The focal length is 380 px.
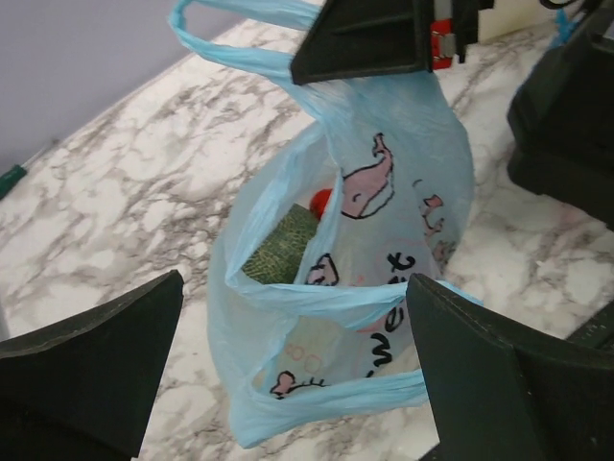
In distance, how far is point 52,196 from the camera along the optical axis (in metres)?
0.61

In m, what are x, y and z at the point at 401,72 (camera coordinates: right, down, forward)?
(0.046, -0.082, 0.188)

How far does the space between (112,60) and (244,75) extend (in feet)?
0.72

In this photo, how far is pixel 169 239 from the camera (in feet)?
1.76

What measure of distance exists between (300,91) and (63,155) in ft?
1.97

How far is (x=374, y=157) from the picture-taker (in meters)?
0.24

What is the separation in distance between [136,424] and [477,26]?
0.643 ft

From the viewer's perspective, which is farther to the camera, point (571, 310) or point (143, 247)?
point (143, 247)

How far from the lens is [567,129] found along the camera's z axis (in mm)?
346

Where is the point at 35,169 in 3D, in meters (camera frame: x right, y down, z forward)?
(-0.479, -0.114, 0.647)

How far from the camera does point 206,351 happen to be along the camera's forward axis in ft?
1.52

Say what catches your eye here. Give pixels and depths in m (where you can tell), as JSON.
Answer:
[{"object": "red fruit", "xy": [321, 201]}, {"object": "green melon", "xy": [279, 245], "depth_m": 0.369}]

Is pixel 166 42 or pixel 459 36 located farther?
pixel 166 42

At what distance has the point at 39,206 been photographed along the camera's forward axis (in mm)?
612

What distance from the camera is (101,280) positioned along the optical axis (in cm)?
53.3

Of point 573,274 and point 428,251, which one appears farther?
point 573,274

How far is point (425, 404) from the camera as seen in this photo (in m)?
0.40

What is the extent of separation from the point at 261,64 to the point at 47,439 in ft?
0.68
